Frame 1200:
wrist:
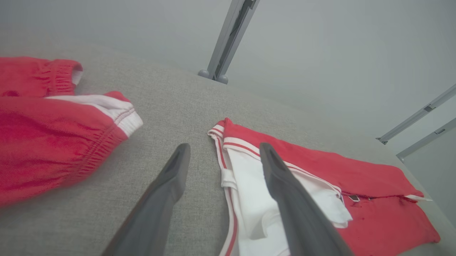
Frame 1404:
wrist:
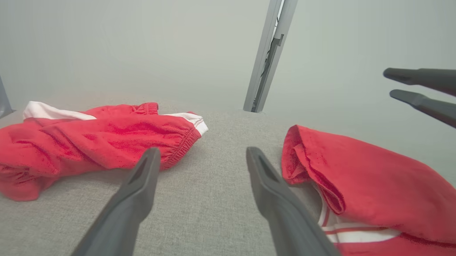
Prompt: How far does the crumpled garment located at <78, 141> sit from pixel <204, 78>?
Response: about 22.9in

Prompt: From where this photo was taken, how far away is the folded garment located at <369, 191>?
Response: about 9.1in

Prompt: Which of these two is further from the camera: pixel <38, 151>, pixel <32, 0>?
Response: pixel <32, 0>

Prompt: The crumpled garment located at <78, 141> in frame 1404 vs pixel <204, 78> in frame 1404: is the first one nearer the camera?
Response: yes

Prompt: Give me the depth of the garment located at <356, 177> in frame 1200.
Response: about 10.6in

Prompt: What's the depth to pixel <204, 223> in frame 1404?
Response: about 7.9in

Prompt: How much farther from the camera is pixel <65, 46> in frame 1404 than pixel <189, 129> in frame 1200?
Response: 18.3in

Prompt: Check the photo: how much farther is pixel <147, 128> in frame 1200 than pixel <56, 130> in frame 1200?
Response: about 3.4in

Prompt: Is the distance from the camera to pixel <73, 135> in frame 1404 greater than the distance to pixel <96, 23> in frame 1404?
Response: no

